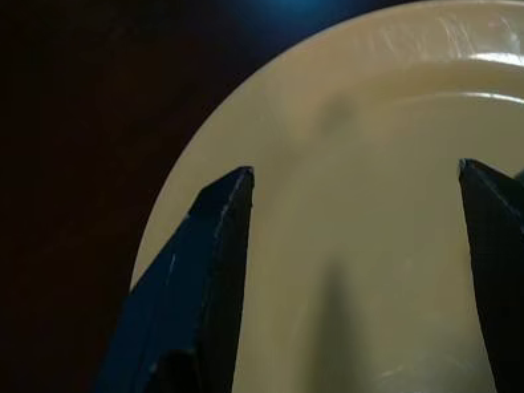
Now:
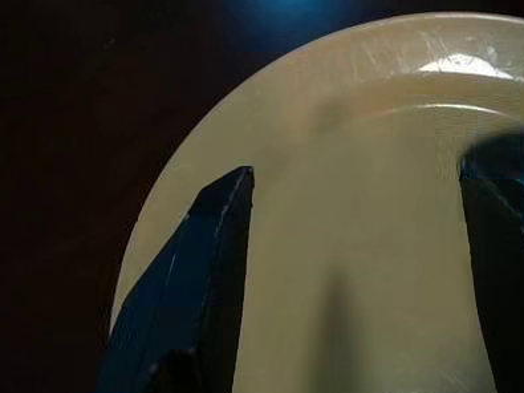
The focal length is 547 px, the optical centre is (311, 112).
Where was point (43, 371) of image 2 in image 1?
[52, 371]
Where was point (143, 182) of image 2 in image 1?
[153, 176]
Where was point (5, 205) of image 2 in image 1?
[12, 200]
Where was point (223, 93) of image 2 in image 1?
[233, 84]
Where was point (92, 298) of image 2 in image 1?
[102, 296]
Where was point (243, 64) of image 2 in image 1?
[253, 53]
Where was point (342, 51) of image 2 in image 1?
[357, 39]
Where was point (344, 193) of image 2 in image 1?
[361, 186]
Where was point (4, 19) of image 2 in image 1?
[7, 10]
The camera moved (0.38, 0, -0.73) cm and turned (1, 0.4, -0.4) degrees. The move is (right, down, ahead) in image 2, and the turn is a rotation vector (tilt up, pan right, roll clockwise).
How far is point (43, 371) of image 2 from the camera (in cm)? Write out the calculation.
Same point in image 1: (52, 371)
Lens distortion: small
Corrected for the turn = (52, 371) rotated by (-1, -0.4, 0.4) degrees = (43, 382)
Disparity in y = 382 - 371 = 11 px
Pixels from centre = 382 - 112 = 270 px
Depth = (focal length * move down - pixels from centre * move ahead) / disparity = (547 * 0 - 270 * (-0.73)) / 11 = (0 - (-197.1)) / 11 = 197.1 / 11 = 17.9 cm
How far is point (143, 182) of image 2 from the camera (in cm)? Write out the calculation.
Same point in image 1: (153, 176)
Lens distortion: small
Corrected for the turn = (153, 176) rotated by (-1, -0.4, 0.4) degrees = (148, 185)
Disparity in x = 148 - 143 = 5 px, too small to triangulate
Depth by eye: about 21.3 cm
